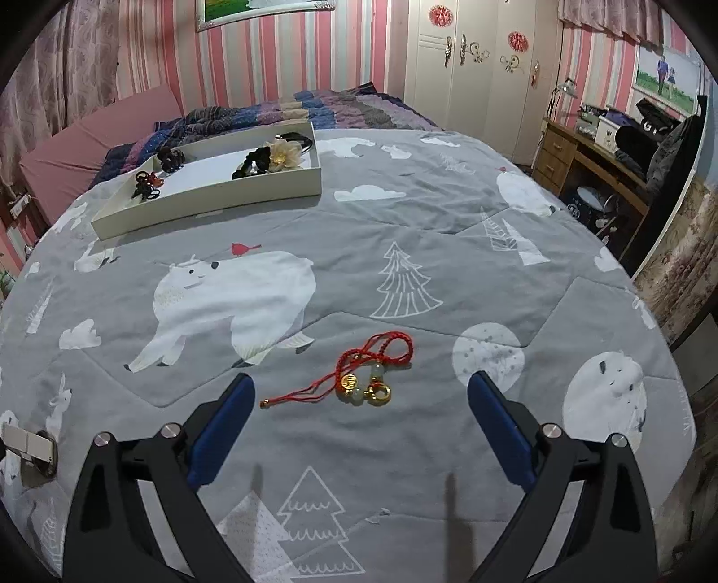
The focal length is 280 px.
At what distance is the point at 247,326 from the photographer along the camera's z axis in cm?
18.2

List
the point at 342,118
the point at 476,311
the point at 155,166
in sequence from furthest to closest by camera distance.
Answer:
the point at 342,118
the point at 155,166
the point at 476,311

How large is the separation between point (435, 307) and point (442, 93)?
2.461 meters

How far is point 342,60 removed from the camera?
197.1cm

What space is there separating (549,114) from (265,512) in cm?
309.3

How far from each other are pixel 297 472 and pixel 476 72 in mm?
2736

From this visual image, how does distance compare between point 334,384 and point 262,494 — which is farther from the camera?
point 334,384

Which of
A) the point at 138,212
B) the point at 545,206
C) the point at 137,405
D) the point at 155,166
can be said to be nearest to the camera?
the point at 137,405

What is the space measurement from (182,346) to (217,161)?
1.219ft

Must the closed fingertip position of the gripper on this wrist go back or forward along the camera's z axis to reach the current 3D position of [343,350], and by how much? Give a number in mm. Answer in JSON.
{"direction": "forward", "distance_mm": 44}

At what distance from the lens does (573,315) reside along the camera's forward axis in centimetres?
19.5

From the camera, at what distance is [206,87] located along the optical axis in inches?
74.22

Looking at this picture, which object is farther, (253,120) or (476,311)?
(253,120)

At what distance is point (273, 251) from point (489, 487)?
0.789 feet

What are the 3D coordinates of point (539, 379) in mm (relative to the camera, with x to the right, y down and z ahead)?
(126, 59, 157)

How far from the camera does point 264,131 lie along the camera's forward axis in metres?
0.415

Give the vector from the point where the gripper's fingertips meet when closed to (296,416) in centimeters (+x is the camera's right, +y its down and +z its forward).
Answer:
(-3.7, 3.3, 1.4)

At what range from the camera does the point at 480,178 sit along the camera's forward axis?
354 millimetres

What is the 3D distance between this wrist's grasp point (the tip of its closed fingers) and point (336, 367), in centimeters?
3.8

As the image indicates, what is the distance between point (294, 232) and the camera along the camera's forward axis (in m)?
0.253

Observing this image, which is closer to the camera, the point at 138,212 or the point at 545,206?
the point at 138,212

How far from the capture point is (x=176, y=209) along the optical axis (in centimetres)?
26.5

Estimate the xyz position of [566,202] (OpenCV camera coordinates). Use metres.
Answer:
(1.632, -0.723, 1.633)

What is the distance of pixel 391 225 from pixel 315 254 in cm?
8.3

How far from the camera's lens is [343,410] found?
0.147 metres

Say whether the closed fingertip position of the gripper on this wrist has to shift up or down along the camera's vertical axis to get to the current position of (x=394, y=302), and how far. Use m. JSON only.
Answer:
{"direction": "up", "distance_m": 0.031}

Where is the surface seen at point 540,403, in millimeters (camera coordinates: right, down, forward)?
(121, 73, 145)
